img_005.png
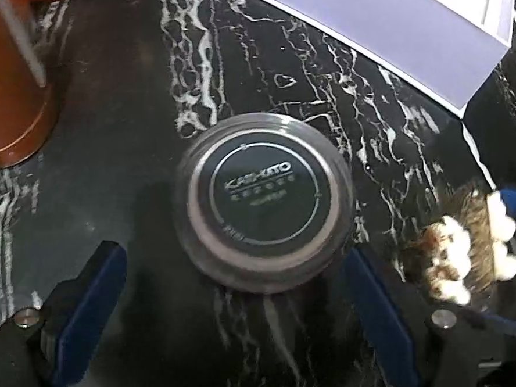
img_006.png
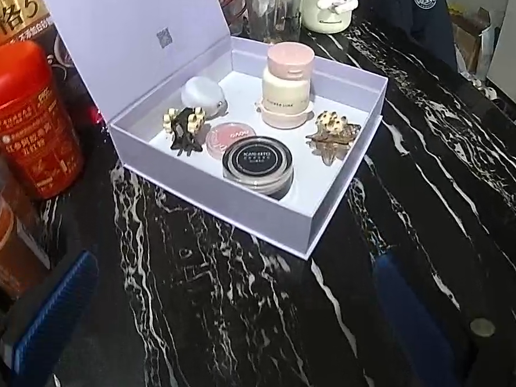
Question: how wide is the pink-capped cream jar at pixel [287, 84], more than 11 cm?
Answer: Nope

